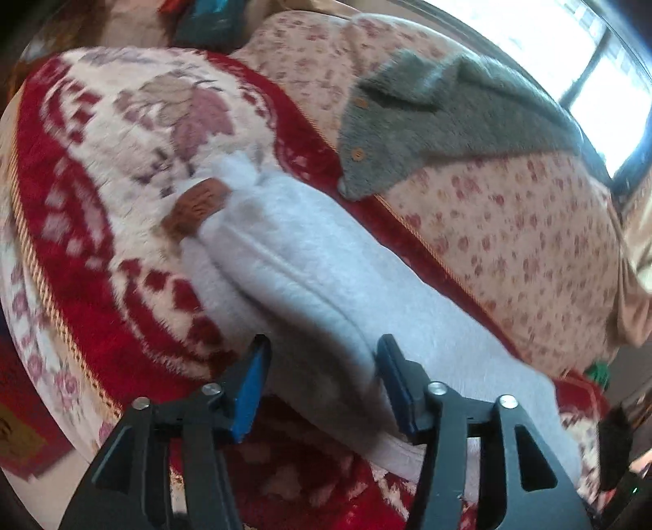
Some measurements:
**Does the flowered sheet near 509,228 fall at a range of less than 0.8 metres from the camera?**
yes

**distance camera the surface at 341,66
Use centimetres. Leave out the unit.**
42.3

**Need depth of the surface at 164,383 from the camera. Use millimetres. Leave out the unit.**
120

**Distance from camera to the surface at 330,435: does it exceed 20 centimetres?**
no

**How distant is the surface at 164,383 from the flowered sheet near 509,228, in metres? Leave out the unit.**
0.617

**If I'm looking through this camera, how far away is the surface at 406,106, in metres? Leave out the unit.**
0.397

